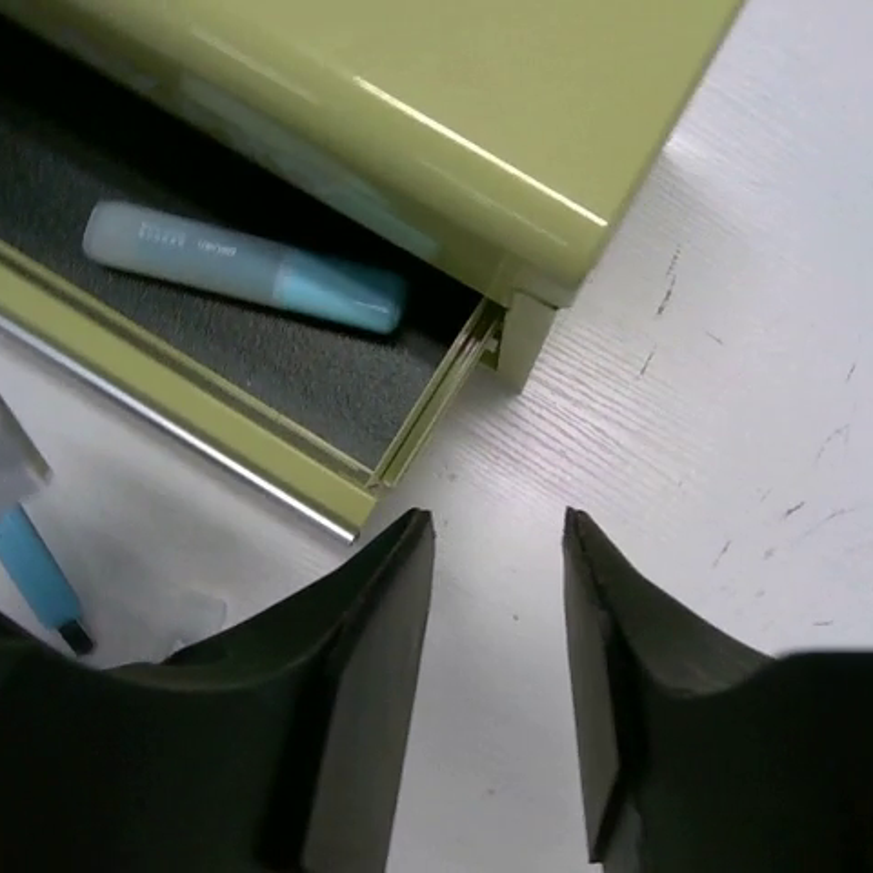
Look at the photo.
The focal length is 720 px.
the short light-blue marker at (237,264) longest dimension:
12cm
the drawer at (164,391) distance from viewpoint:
21cm
